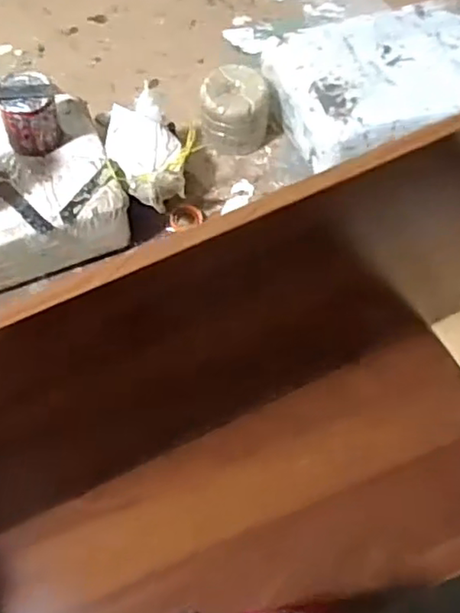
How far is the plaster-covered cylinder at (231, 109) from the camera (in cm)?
81.8
